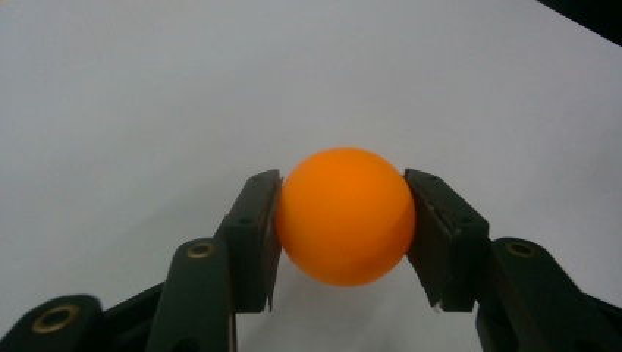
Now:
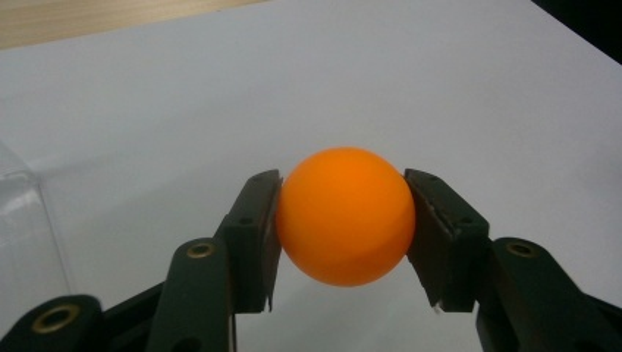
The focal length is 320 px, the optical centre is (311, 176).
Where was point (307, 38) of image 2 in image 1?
[92, 49]
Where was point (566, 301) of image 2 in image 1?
on the gripper
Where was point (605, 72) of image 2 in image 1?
[545, 28]
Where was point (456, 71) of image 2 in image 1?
[343, 60]
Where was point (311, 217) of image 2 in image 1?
moved
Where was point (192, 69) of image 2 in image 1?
out of view
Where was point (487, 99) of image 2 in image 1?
[391, 96]
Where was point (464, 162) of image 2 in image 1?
hidden
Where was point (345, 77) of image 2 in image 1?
[153, 104]
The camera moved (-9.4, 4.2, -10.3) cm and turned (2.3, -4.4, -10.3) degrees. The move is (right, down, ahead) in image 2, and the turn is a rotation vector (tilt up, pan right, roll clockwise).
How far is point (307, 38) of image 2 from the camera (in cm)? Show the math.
Match in image 1: (92, 49)
Lens distortion: small
Without the rotation = (92, 49) rotated by (-2.3, 4.4, 10.3) degrees = (152, 36)
Disparity in x = 152 − 307 = -155 px
Pixels from centre = 152 − 311 = -159 px
Depth = (focal length × move right − pixels from centre × move ahead) / disparity = (320 × (-9.4) − (-159) × (-10.3)) / (-155) = (-3008 − 1637.7) / (-155) = -4645.7 / (-155) = 30.0 cm
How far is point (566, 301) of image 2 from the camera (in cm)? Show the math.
Match in image 1: it moves with the camera, so can't triangulate
Depth ≈ 5.2 cm
